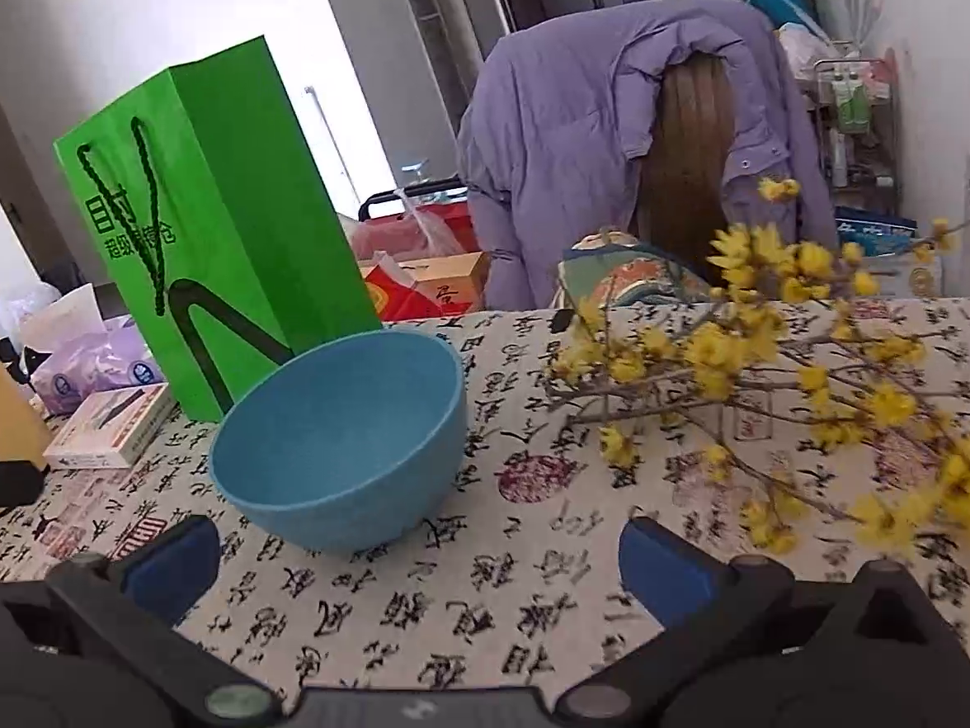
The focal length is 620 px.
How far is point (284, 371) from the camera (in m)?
0.373
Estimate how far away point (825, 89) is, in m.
1.216
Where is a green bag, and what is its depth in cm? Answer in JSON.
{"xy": [197, 184], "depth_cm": 34.4}
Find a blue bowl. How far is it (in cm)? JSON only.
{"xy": [348, 442], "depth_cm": 38.1}
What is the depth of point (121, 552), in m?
0.391
